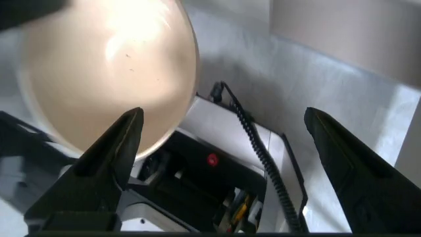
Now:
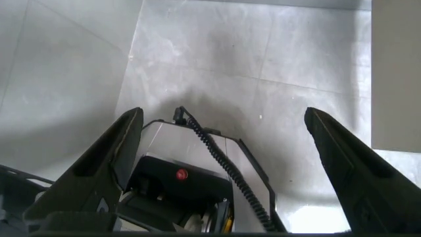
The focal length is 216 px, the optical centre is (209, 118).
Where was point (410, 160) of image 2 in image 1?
out of view
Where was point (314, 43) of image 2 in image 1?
[347, 108]
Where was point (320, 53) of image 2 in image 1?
[350, 120]
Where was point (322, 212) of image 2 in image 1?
out of view
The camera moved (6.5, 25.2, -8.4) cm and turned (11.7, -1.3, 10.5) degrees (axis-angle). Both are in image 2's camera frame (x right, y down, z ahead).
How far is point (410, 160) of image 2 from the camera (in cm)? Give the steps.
In image 1: out of view, so can't triangulate
Estimated depth: about 60.5 cm
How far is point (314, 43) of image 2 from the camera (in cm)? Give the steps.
In image 1: (347, 108)
Lens distortion: small
Corrected for the turn = (347, 108) rotated by (-11.7, 1.3, -10.5) degrees = (354, 126)
Parallax in y = 126 - 43 = 83 px
Pixels from centre = 126 - 118 = 8 px
Depth = (focal length * move down - pixels from centre * move ahead) / parallax = (216 * 25.2 - 8 * (-8.4)) / 83 = (5443.2 - (-67.2)) / 83 = 5510.4 / 83 = 66.4 cm
